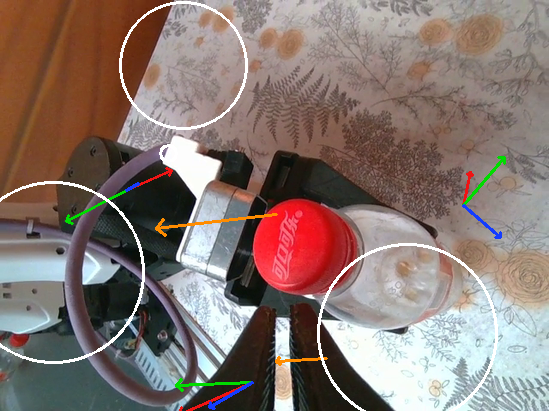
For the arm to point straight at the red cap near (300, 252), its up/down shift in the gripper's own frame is 1.5 centimetres up.
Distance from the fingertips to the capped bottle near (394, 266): 7.1 centimetres.
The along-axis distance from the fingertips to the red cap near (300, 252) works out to 1.3 centimetres.
